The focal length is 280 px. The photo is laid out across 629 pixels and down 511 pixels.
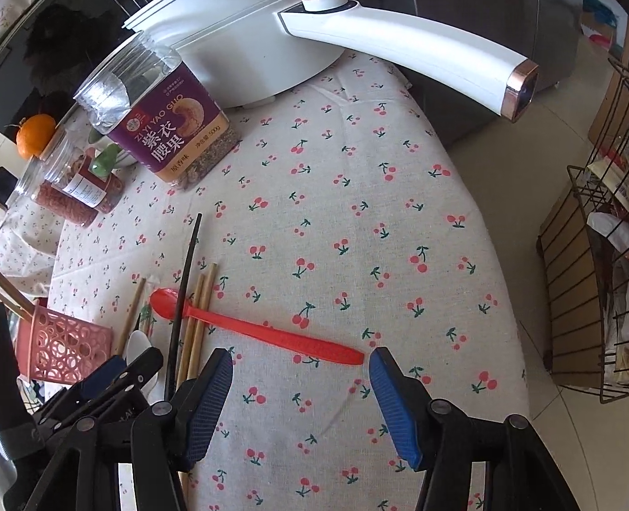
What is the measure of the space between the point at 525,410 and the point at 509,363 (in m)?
0.035

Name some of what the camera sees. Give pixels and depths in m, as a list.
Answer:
- red spoon (254, 328): 0.184 m

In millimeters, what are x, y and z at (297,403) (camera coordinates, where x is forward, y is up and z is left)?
(161, -94, 10)

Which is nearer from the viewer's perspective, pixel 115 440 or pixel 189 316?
pixel 115 440

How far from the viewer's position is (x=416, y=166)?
0.202 metres

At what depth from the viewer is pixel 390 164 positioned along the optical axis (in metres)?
0.209

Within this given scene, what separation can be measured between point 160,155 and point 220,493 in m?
0.290

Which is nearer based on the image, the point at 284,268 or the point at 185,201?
the point at 284,268

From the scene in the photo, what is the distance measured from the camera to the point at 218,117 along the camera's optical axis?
0.238 metres

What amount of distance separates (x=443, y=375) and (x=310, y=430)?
89 mm

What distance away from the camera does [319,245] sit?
201 millimetres

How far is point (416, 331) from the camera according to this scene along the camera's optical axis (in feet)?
0.516

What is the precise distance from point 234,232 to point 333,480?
0.203 metres

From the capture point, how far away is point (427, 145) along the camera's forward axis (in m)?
0.206

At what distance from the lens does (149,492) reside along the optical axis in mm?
37

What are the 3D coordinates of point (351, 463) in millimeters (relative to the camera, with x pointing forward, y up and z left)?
(135, -125, -24)

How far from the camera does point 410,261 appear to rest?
17.6 cm
